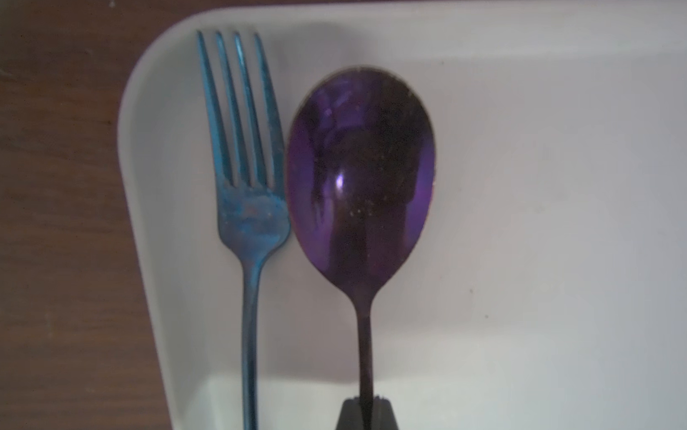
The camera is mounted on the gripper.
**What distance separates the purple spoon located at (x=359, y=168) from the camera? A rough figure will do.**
0.07 m.

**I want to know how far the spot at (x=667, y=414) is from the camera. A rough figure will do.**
0.10 m.

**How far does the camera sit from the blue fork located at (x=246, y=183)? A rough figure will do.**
0.09 m.

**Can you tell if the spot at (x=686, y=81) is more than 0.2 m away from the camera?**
No.

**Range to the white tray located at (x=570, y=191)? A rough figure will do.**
0.10 m.

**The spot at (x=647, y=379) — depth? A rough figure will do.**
0.10 m.

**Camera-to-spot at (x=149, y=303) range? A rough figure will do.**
0.10 m.

